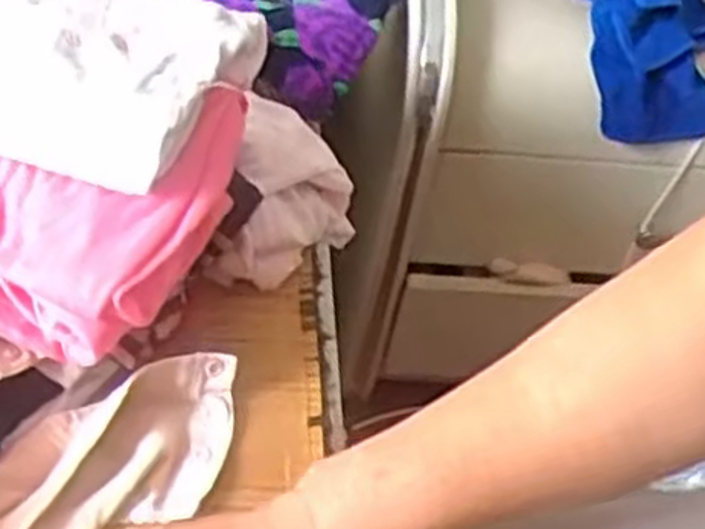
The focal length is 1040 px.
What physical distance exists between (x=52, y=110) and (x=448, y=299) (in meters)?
0.52

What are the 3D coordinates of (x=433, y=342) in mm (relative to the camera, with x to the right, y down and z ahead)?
(78, 77, 1041)

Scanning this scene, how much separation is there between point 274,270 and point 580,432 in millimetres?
331

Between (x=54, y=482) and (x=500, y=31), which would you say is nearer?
(x=54, y=482)

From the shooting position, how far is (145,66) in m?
0.58

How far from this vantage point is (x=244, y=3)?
825mm

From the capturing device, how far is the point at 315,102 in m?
0.79

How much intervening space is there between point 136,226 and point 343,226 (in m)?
0.21

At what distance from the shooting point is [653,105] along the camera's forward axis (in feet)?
2.89

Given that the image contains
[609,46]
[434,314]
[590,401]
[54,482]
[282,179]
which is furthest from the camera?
[434,314]

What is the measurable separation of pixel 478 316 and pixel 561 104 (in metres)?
0.23

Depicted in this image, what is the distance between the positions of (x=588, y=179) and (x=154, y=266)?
48.2 cm

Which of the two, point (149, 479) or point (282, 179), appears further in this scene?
point (282, 179)

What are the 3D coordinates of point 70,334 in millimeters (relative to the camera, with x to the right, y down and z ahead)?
(-150, 37, 544)

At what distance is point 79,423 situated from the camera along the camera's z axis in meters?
0.58

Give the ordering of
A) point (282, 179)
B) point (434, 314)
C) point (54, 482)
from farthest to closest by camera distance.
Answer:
point (434, 314), point (282, 179), point (54, 482)

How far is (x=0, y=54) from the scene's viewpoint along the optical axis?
564 mm

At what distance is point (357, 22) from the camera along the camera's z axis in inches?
32.39

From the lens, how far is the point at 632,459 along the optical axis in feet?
1.30

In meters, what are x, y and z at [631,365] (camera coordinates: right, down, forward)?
(0.100, 0.037, 0.390)

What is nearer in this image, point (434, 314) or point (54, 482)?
point (54, 482)

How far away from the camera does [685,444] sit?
1.302 feet

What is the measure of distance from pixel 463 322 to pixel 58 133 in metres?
0.55
